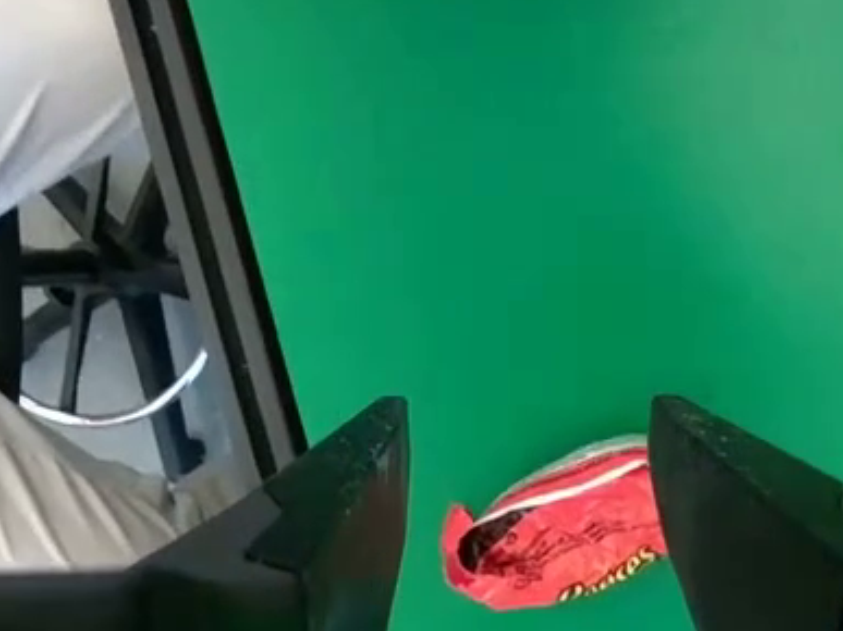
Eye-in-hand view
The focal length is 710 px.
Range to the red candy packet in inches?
approx. 6.7 in

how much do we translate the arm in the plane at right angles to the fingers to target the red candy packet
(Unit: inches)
right: 0.5 in, down: 2.2 in

